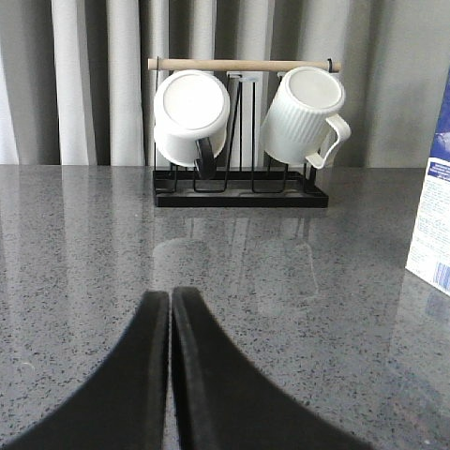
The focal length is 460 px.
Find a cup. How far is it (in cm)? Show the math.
Position in the image: (308, 98)
Edges: (291, 163), (330, 74)
Size in pixels = sqrt((330 - 291)^2 + (163 - 74)^2) = 97 px
Physical size: about 11.5 cm
Depth = focal length * physical size / size in pixels = 460 * 11.5 / 97 = 54.5 cm
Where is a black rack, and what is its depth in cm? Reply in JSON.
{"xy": [277, 187], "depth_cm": 67.0}
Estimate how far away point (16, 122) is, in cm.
72.7
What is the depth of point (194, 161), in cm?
56.4
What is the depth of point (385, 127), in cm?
79.7
